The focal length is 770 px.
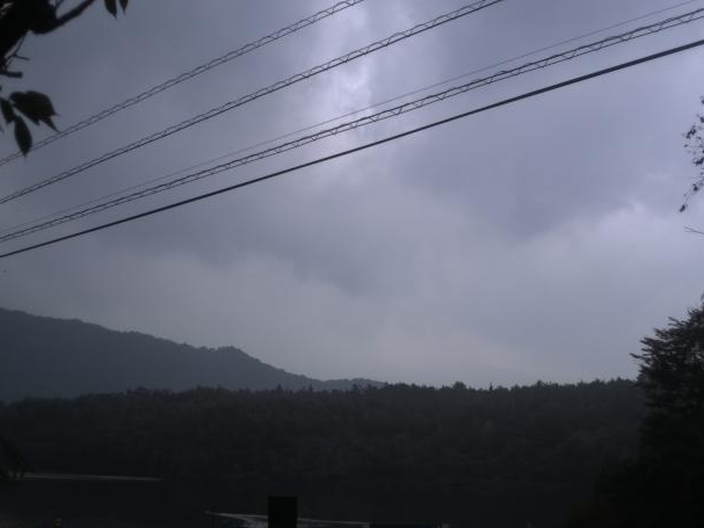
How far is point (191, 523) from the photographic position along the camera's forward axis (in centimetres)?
5570

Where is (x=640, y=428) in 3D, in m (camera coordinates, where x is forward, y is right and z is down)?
(35.03, 13.24, 7.55)

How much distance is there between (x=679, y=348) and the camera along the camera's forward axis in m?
35.9

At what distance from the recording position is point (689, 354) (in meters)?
35.5

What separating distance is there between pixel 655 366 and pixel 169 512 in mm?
45023

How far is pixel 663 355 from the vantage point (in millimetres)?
36370

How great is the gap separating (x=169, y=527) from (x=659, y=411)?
31.5 meters

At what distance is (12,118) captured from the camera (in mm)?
3120

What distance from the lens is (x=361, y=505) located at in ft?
255

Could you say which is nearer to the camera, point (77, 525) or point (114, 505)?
point (77, 525)

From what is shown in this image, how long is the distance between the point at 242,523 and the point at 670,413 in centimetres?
2592

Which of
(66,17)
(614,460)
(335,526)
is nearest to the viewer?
(66,17)

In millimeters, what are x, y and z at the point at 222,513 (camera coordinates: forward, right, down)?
(62889, -10636, 20419)

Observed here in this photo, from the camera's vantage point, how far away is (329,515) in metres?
64.1

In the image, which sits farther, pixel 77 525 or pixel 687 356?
pixel 77 525

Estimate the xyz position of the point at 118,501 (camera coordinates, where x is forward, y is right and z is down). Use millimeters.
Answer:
(74378, -22554, 23002)

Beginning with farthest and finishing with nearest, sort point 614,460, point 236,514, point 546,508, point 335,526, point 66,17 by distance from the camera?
point 546,508 → point 236,514 → point 335,526 → point 614,460 → point 66,17

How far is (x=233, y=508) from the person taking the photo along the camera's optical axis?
71.9 m

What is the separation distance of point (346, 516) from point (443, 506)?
53.2 ft

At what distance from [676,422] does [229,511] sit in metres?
49.0

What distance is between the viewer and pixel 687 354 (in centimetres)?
3555

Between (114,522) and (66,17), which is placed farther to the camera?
(114,522)

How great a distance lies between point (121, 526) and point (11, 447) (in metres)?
46.6
